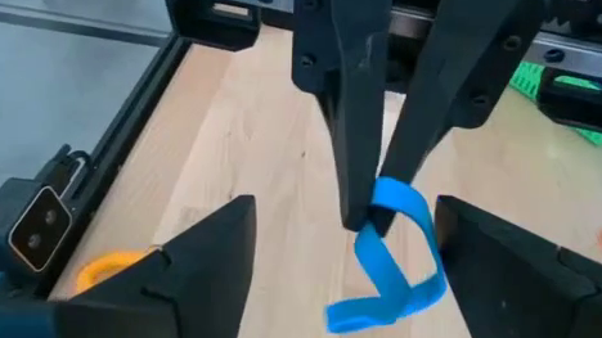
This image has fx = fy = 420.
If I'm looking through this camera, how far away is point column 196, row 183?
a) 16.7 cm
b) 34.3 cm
b)

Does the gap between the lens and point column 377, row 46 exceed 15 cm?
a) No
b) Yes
a)

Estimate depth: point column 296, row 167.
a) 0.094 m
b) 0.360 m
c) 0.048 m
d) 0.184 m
b)

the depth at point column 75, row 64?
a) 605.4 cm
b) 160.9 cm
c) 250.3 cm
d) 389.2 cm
b)

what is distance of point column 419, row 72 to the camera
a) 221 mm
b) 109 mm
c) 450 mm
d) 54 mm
b)

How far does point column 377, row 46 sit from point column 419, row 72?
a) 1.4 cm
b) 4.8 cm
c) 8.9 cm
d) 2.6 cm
a)

